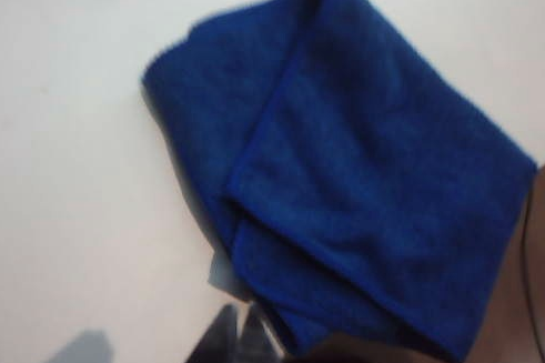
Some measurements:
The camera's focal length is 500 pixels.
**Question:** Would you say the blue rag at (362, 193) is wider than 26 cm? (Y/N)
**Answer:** N

